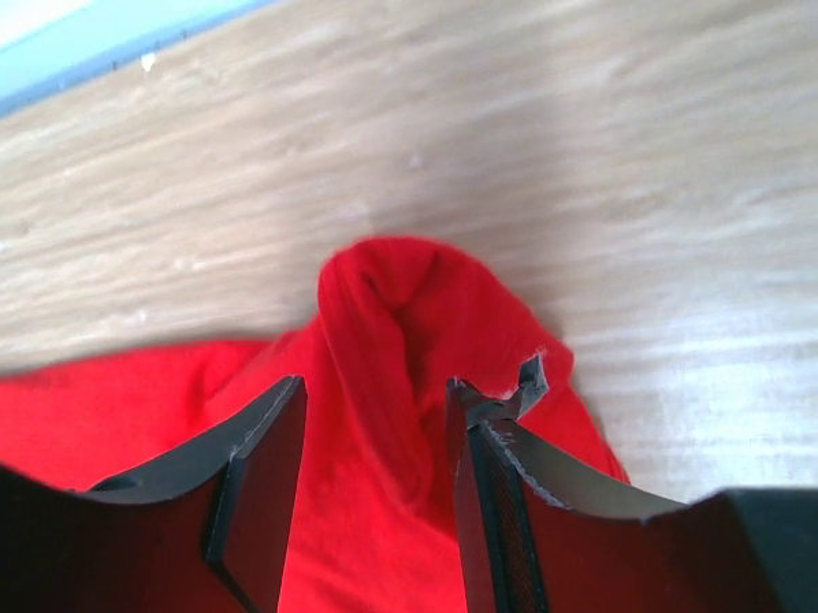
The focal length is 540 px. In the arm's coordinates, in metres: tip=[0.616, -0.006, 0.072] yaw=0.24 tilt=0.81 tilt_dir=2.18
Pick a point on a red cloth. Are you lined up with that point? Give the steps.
Red cloth: at (415, 315)
Going straight down, the gripper lands at: (398, 376)
Gap right in the image ≈ 0.003 m
Gap up in the image ≈ 0.019 m
Image right, in the arm's axes = (cos(yaw), sin(yaw)) = (cos(0.24), sin(0.24)) = (0.971, 0.238)
Image up, in the arm's axes = (-sin(yaw), cos(yaw)) = (-0.238, 0.971)
Move = gap right · image right + gap up · image up = 0.003 · (0.971, 0.238) + 0.019 · (-0.238, 0.971) = (-0.002, 0.019) m
New position = tip + move = (0.616, -0.006) + (-0.002, 0.019) = (0.614, 0.013) m
Length of the move = √((-0.002)² + 0.019²) = 0.019 m
Lined up (within 0.02 m)? 0.019 < 0.02, so yes
